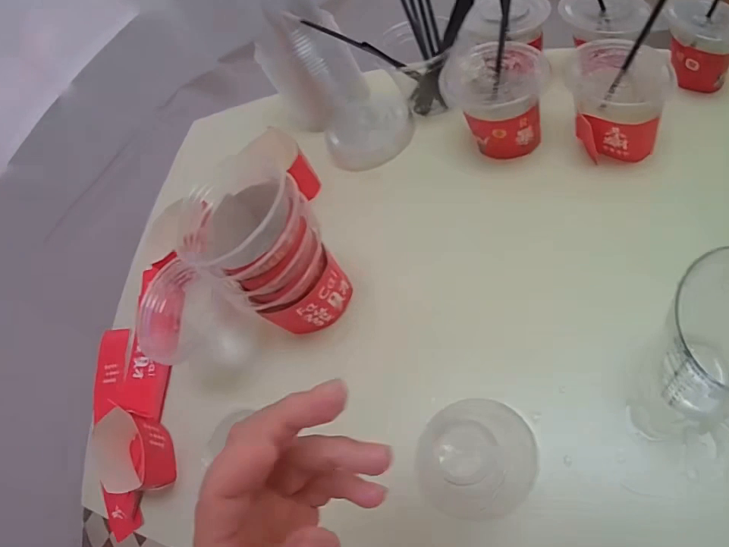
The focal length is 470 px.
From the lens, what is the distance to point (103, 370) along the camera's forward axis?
0.545 m

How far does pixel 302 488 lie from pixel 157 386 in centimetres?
37.5

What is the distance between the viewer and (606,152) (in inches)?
15.16

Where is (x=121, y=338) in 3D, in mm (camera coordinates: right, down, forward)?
(-323, 72, 551)

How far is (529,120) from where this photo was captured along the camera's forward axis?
0.390 metres

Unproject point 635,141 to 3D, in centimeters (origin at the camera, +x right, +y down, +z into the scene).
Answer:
(23.7, -12.8, 36.0)

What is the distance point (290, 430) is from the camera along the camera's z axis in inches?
6.21

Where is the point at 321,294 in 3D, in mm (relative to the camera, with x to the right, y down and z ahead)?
(-36, 17, 391)

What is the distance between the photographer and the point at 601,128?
35.7 cm

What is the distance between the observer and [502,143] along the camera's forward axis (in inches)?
16.31

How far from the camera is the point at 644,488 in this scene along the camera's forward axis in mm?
264

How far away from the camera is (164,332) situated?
16.88 inches

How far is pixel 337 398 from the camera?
0.159 m
